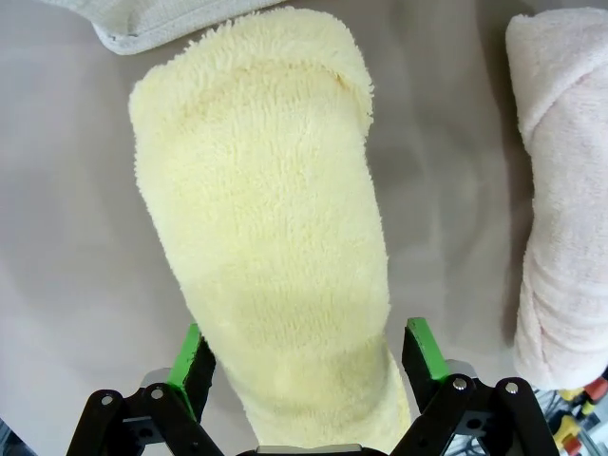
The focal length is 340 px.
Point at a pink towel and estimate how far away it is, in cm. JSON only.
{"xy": [560, 218], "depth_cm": 12.2}
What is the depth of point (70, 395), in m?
0.19
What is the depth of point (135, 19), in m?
0.11
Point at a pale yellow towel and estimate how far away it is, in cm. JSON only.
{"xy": [266, 237], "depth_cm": 9.1}
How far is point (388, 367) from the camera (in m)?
0.12
